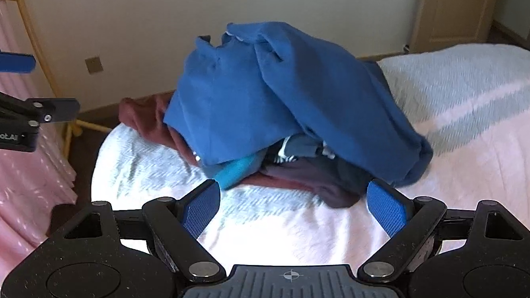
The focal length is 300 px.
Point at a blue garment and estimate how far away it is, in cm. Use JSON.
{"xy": [272, 82], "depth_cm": 46.9}
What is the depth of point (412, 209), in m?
0.091
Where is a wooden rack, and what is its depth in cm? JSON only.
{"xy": [73, 128], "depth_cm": 123.9}
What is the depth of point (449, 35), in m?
1.797
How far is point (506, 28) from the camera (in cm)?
238.4
